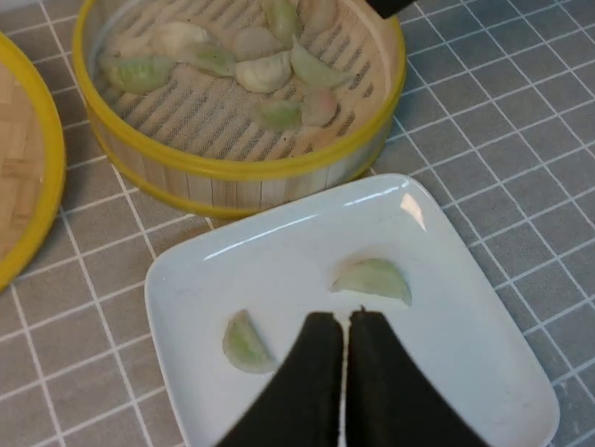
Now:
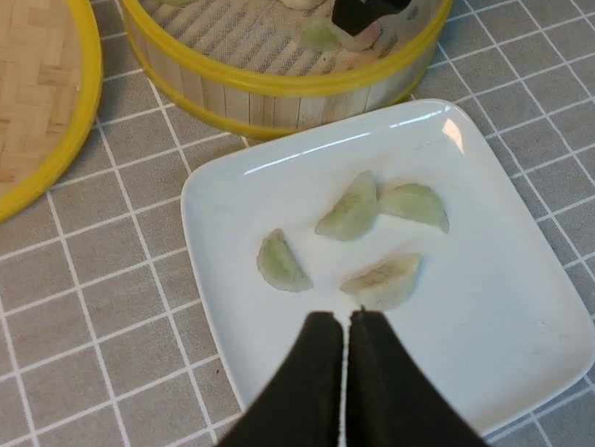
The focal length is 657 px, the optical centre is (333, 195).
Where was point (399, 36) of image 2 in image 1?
[357, 114]
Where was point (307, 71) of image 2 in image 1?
[268, 151]
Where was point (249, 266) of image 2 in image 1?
[214, 349]
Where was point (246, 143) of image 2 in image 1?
[210, 224]
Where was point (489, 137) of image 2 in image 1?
[446, 207]
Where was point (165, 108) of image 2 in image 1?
[129, 193]
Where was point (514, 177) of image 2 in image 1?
[472, 245]
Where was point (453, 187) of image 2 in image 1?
[414, 258]
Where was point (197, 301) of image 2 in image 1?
[162, 388]
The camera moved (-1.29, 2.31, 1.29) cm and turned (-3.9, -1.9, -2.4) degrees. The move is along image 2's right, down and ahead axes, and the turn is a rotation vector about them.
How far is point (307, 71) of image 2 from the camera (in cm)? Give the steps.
In image 1: (268, 151)
Lens distortion: small
Corrected for the turn = (268, 151) rotated by (3.9, 1.9, 2.4) degrees = (292, 104)
Parallax in y = 104 - 71 = 33 px
Pixels from centre = 104 - 195 = -91 px
Depth = (focal length * move down - pixels from centre * move ahead) / parallax = (657 * 2.31 - (-91) * 1.29) / 33 = (1517.67 - (-117.39)) / 33 = 1635.06 / 33 = 49.5 cm
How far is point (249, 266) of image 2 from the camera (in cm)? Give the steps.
In image 1: (214, 349)
Lens distortion: small
Corrected for the turn = (214, 349) rotated by (3.9, 1.9, 2.4) degrees = (233, 297)
Parallax in y = 297 - 266 = 31 px
Pixels from centre = 297 - 195 = 102 px
Depth = (focal length * move down - pixels from centre * move ahead) / parallax = (657 * 2.31 - 102 * 1.29) / 31 = (1517.67 - 131.58) / 31 = 1386.09 / 31 = 44.7 cm
